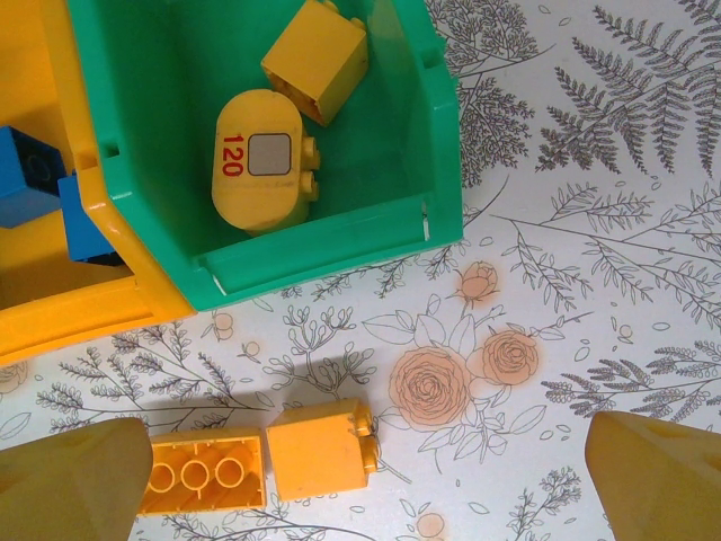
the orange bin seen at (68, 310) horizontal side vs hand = left
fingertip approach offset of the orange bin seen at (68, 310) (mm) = 91
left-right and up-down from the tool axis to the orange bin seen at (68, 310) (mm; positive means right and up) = [-126, -22]
